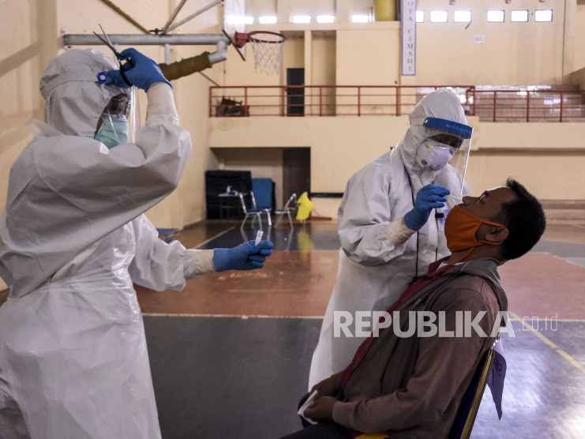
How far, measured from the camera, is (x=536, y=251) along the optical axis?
23.2 ft

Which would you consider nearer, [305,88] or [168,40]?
[168,40]

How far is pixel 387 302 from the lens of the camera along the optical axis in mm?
1774

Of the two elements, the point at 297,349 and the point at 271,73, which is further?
the point at 271,73

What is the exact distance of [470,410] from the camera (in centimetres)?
112

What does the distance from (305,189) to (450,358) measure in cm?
1209

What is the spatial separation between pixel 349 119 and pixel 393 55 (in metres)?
2.51

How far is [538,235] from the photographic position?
129cm

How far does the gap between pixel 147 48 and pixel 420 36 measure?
8688 millimetres

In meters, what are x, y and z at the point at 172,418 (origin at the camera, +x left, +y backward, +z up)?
(0.62, -2.29, -1.03)

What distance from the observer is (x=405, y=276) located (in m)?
1.76

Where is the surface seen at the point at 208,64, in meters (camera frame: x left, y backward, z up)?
(1.05, -5.51, 1.93)

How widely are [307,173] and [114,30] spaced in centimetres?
744

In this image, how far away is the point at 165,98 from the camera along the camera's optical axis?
1.19 m

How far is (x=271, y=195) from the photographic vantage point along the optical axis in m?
12.3

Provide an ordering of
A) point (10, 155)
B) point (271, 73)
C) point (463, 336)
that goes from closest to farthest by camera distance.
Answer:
point (463, 336) → point (10, 155) → point (271, 73)

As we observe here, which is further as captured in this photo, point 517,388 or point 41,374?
point 517,388

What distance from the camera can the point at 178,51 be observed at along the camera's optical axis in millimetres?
8471

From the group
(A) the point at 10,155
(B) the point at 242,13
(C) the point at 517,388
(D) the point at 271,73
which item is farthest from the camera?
(D) the point at 271,73

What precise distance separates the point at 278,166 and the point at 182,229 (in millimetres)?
4501

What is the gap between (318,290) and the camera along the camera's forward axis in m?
4.76

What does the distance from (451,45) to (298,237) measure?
834cm

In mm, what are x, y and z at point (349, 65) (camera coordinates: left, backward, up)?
(-1574, -12299, 4273)
